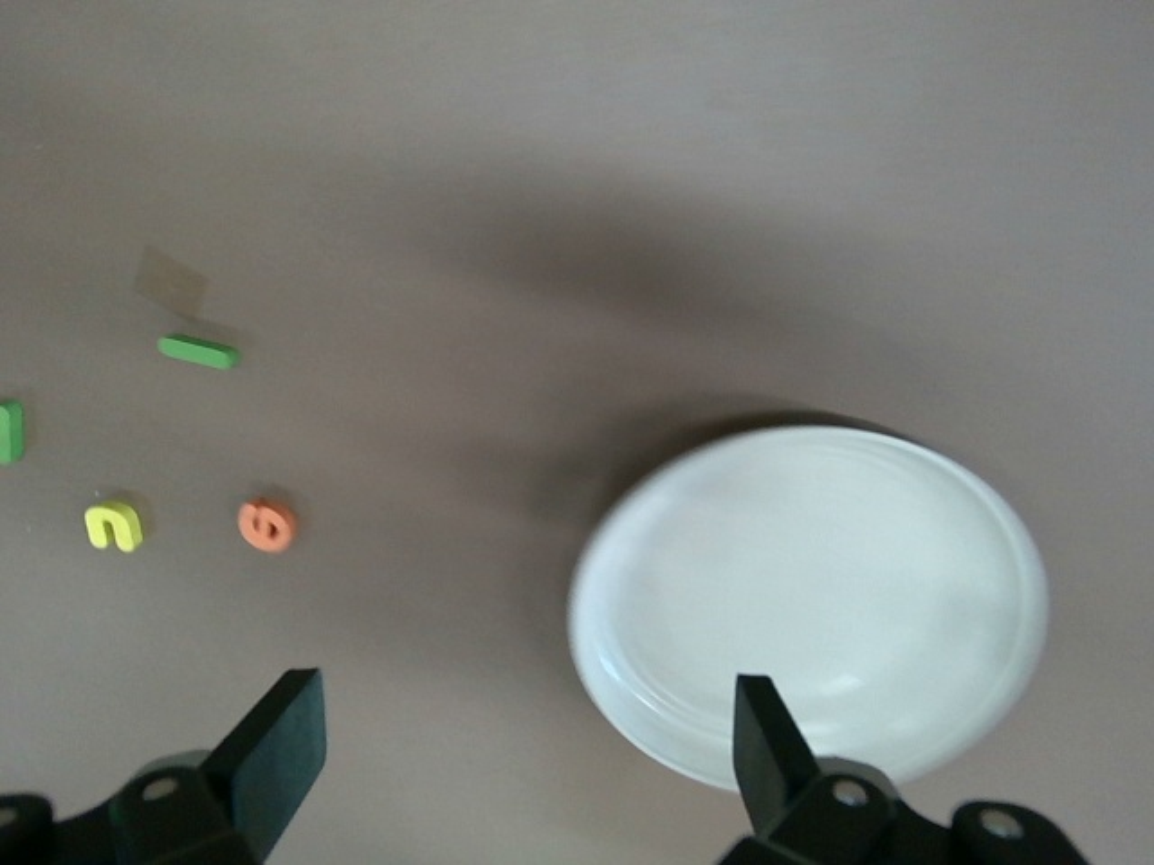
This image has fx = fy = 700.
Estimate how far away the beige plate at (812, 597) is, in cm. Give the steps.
Real span ≈ 20.0 cm
Opposite edges: (569, 616), (1046, 596)
Span in the image = sqrt((1046 - 569)^2 + (616 - 596)^2) = 477 px
Distance from the camera = focal length * real span / span in the image = 700 * 20.0 / 477 = 29.4 cm
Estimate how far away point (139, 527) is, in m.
0.356
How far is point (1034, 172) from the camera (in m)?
0.248
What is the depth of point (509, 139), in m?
0.264
